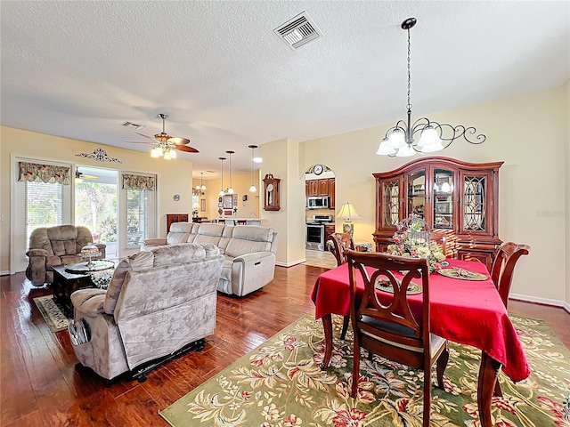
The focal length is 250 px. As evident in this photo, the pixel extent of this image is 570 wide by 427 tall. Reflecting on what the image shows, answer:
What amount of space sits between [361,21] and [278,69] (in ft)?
3.27

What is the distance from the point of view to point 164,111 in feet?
12.7

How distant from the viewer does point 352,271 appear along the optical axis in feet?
5.09

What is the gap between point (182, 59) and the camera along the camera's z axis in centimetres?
254

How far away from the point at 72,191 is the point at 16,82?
3076 mm

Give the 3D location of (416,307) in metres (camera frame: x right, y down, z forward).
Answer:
(0.79, 0.56, 1.47)

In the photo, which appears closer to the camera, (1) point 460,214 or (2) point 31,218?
(1) point 460,214

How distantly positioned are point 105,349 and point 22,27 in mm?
2727

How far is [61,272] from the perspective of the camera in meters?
3.14

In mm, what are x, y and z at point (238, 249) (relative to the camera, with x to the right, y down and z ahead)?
(-833, 642, 4383)

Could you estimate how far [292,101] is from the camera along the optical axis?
3.59 meters

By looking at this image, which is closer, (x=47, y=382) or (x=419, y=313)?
(x=419, y=313)

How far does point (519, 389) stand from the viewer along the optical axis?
1741 mm

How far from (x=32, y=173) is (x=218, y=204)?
6.44 metres

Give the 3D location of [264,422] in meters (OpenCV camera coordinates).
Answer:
(-0.13, 1.27, 1.49)

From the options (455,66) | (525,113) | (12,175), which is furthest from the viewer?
(12,175)

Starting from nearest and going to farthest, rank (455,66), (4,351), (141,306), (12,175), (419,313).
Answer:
(419,313) → (141,306) → (4,351) → (455,66) → (12,175)

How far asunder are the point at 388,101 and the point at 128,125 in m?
4.46

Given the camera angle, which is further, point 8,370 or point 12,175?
point 12,175

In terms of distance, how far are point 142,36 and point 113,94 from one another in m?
1.50

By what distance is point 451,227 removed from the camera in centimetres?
358

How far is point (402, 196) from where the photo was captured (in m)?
3.95

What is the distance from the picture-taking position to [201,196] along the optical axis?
37.9ft
